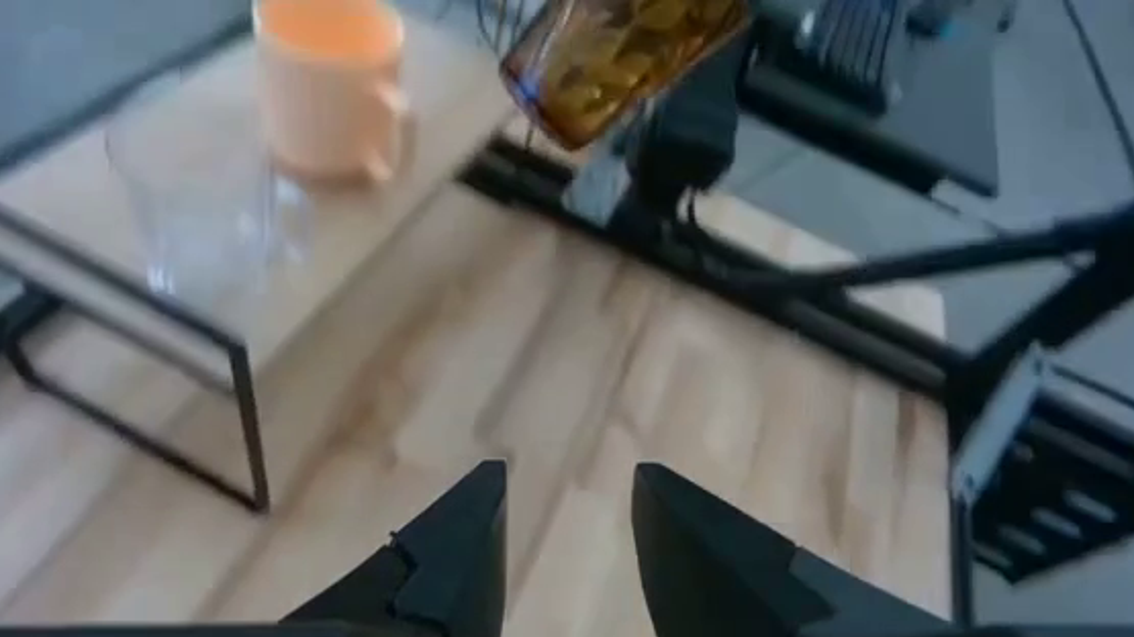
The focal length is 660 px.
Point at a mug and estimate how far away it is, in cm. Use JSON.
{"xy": [336, 111], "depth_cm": 38.6}
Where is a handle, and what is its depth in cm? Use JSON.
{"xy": [391, 160], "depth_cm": 44.7}
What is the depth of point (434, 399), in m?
0.533
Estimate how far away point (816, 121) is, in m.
0.847
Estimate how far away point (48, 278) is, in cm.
32.8
